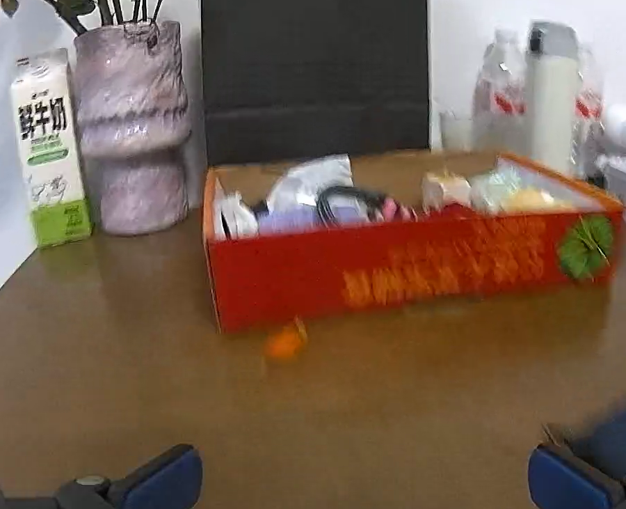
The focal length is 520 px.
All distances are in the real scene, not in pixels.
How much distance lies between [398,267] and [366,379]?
0.289 feet

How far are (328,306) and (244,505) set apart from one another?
0.536 feet

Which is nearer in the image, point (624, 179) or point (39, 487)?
point (39, 487)

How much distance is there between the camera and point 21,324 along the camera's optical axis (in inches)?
15.26

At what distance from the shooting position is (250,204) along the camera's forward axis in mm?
532

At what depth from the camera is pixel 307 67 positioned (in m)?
0.542

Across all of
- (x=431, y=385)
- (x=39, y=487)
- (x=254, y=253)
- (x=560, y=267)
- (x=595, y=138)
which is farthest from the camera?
(x=595, y=138)

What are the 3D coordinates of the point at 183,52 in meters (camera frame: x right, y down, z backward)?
(-0.162, -0.251, -0.599)

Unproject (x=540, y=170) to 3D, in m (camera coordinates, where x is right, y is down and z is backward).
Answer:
(0.226, -0.089, -0.487)

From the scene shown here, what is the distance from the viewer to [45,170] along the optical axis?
1.792ft

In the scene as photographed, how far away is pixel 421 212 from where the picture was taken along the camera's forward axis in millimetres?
556

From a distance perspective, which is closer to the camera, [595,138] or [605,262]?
[605,262]

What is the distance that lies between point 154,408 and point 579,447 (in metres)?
0.223

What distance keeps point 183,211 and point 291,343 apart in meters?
0.335

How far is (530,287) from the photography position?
372 millimetres

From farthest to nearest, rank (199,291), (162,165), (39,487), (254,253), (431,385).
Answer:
1. (162,165)
2. (199,291)
3. (254,253)
4. (431,385)
5. (39,487)

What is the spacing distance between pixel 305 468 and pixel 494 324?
0.575 feet

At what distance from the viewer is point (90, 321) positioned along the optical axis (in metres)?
0.384

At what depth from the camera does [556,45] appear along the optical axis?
518mm

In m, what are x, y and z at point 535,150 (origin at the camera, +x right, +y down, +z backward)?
(0.262, -0.130, -0.574)

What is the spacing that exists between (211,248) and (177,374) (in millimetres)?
80

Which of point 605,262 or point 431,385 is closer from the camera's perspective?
point 431,385

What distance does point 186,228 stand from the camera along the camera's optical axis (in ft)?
1.886
